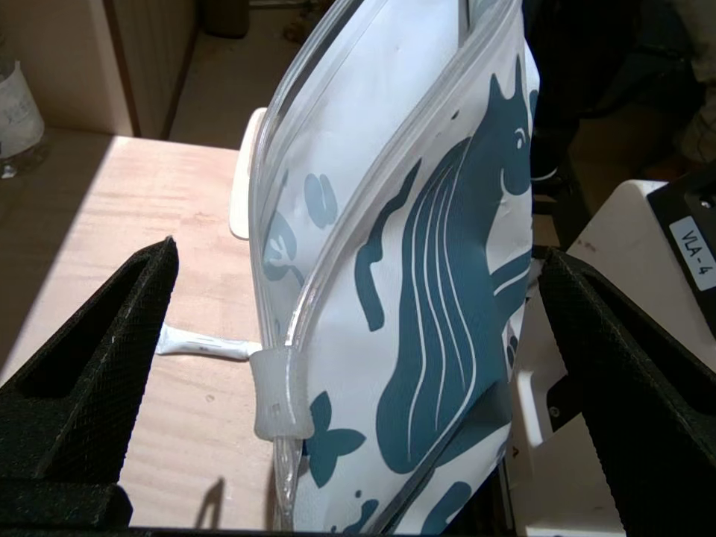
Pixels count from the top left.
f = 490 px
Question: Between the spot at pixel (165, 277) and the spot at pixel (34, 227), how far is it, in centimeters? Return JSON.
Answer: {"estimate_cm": 30.5}

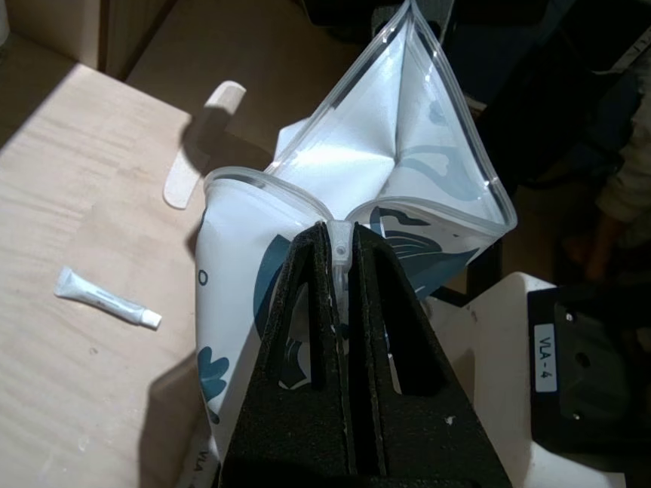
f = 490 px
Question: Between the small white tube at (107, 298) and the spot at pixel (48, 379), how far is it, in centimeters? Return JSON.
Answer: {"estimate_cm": 6.0}

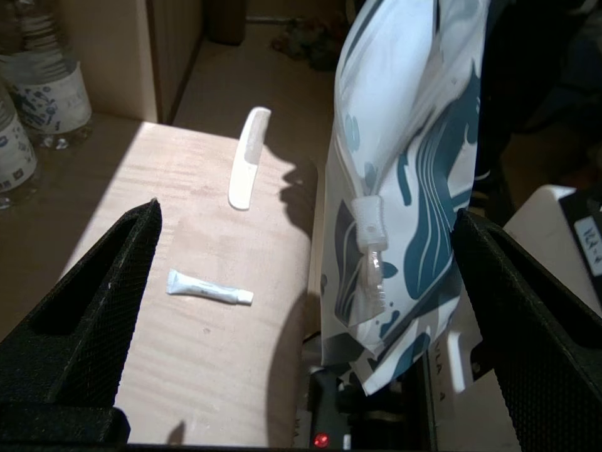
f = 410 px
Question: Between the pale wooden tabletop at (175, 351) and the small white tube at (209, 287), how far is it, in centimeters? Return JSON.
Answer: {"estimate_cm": 5.7}

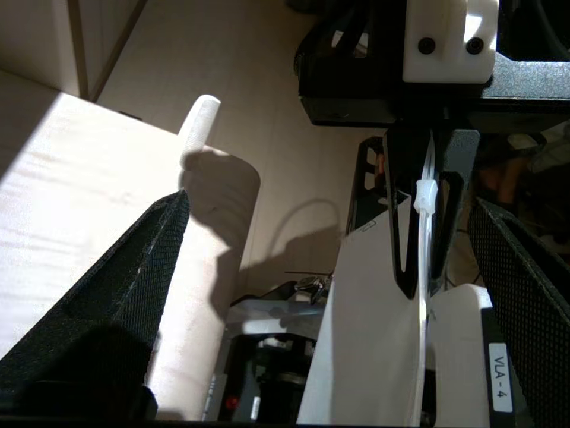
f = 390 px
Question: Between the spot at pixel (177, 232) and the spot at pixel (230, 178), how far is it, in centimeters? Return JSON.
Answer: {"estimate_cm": 28.5}

